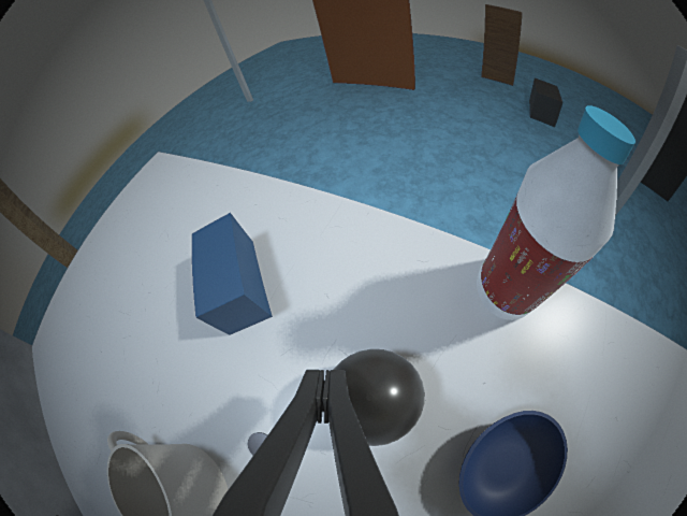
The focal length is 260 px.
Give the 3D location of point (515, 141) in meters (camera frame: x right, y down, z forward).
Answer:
(1.073, -0.725, 1.254)

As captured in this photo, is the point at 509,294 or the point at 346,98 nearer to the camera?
the point at 509,294

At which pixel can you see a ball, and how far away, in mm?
[383,393], 130 mm

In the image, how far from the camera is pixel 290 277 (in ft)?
0.852

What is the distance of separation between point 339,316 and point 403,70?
83.00 inches

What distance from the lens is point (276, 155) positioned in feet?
5.021

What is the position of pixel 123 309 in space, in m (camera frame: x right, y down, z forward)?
(-0.327, 0.076, 0.284)

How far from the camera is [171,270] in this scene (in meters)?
0.300

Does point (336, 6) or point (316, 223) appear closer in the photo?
point (316, 223)

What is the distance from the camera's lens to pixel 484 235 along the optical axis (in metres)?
0.977

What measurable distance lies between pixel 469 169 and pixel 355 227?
1.189 metres

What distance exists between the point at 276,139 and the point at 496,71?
206.3cm

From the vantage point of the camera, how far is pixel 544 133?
4.149ft

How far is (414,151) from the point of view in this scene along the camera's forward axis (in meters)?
1.318

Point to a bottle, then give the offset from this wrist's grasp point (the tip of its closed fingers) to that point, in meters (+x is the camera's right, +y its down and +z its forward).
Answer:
[556, 218], offset (0.118, -0.088, -0.033)

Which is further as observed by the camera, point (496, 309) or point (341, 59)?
point (341, 59)

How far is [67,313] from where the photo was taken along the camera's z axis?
315mm

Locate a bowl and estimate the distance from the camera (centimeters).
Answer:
(513, 466), 12.7 centimeters

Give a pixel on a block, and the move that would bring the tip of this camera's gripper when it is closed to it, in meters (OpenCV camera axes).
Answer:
[227,277], offset (-0.089, -0.052, 0.073)

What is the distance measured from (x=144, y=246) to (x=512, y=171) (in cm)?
153.2

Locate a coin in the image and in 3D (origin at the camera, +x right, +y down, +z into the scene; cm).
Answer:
(256, 441), at (-7.6, 16.0, 17.8)

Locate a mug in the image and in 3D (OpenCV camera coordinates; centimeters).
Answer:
[173,472], at (-13.0, 16.4, 11.9)

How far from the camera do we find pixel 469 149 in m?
1.261
